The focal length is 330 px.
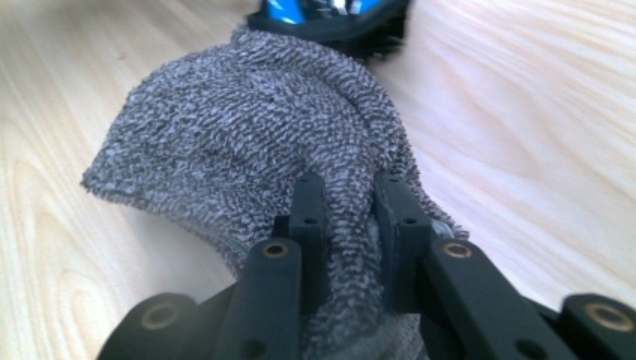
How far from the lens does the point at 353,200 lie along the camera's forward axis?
0.283 ft

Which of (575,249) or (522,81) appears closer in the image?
(575,249)

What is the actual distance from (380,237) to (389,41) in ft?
0.311

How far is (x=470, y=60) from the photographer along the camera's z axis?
14.2 centimetres

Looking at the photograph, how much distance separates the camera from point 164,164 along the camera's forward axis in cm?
9.9

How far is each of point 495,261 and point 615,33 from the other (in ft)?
0.357

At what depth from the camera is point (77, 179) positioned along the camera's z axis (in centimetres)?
16.5

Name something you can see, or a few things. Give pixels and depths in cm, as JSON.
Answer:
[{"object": "grey terry cloth", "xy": [248, 135], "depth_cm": 9.6}]

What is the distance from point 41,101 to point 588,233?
28.1 cm

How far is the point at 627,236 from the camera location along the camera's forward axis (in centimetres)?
10.5

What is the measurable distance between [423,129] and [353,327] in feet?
0.291

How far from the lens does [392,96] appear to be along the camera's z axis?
14.3cm

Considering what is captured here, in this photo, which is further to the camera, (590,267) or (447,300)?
(590,267)

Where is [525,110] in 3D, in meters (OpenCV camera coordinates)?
(0.082, -0.027, 0.128)

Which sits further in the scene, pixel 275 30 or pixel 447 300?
pixel 275 30

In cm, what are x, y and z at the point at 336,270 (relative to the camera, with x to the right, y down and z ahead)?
(0.5, 2.2, 7.8)

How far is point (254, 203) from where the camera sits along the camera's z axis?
0.093m

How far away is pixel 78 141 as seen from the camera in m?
0.176
